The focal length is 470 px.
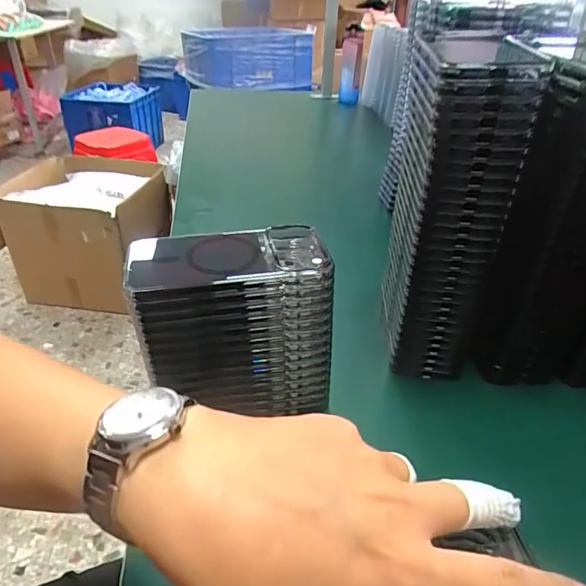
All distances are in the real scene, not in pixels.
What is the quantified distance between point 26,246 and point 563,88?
1718mm

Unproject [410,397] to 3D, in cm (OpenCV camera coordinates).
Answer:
(12.2, 10.8, 48.2)

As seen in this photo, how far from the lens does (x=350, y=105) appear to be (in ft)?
5.043

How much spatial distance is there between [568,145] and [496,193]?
0.185ft

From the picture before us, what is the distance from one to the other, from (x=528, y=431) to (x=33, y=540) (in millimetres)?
1111

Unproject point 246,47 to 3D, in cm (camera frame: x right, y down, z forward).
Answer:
(-23.1, -121.6, 230.4)

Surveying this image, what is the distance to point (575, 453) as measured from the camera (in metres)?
0.459

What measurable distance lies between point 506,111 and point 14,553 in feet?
4.193

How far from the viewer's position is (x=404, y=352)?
455mm

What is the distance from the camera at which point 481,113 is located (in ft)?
1.042

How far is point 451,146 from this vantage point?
32.7cm

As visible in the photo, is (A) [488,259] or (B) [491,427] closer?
(A) [488,259]

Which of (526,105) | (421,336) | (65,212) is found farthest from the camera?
(65,212)

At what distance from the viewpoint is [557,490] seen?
18.30 inches

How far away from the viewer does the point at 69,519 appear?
1.078m

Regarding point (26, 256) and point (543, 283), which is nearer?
point (543, 283)

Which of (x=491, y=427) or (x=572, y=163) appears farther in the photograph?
(x=491, y=427)

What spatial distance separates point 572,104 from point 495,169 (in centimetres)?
6.2

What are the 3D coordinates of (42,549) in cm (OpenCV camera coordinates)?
(-57.0, 58.4, 105.9)

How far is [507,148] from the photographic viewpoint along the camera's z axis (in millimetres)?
334

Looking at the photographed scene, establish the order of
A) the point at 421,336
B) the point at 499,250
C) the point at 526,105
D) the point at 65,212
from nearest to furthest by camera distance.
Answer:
the point at 526,105, the point at 499,250, the point at 421,336, the point at 65,212

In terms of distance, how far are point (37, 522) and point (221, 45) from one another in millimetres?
2224

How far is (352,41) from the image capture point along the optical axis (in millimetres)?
1541
